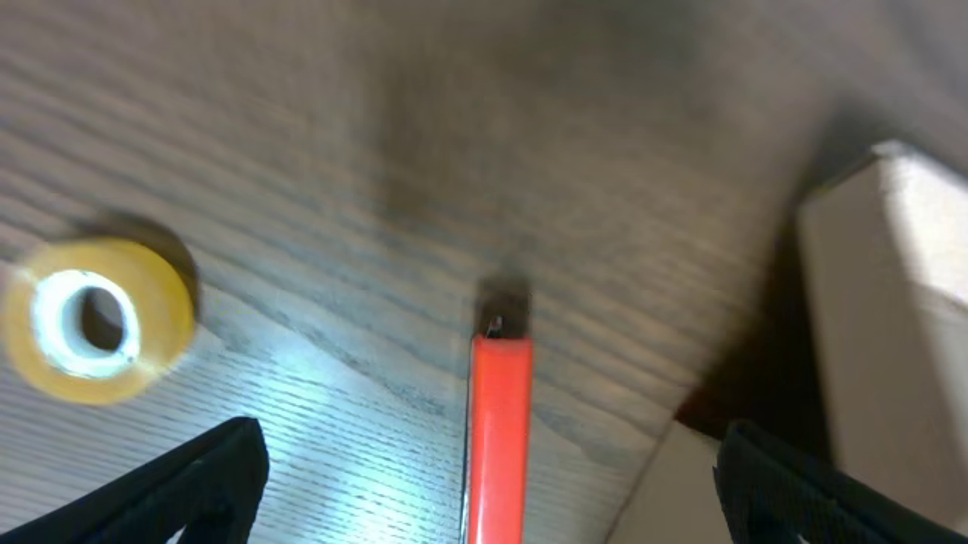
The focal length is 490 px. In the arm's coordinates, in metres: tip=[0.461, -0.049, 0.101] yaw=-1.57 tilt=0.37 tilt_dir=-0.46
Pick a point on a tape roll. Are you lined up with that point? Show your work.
Tape roll: pixel (85, 372)
Going straight down, the gripper lands at: (439, 321)
Offset right in the picture: about -0.124 m
Offset up in the picture: about -0.012 m
Picture right, in the arm's axes = (cos(yaw), sin(yaw)) = (cos(-1.57), sin(-1.57)) = (0.001, -1.000)
Picture up, in the arm's axes = (-sin(yaw), cos(yaw)) = (1.000, 0.001)
Move = offset right * picture right + offset up * picture up = -0.124 * (0.001, -1.000) + (-0.012) * (1.000, 0.001) = (-0.012, 0.124) m
New position = tip + move = (0.461, -0.049) + (-0.012, 0.124) = (0.449, 0.075) m
Distance to move = sqrt((-0.012)^2 + 0.124^2) = 0.125 m
Lined up (within 0.02 m)? 0.125 >= 0.02, so no
